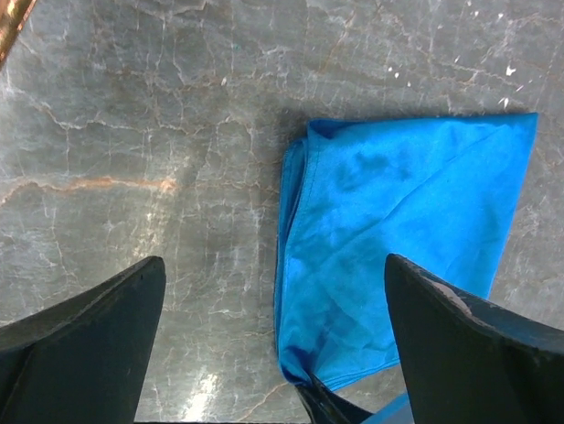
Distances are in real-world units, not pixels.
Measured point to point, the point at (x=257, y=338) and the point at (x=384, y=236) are 123 mm apart.
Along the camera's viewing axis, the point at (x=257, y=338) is 294 mm out.
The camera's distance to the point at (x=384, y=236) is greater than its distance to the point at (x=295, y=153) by 61 mm.
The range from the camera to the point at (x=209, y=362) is 281 mm.
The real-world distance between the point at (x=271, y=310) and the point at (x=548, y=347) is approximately 235 mm.
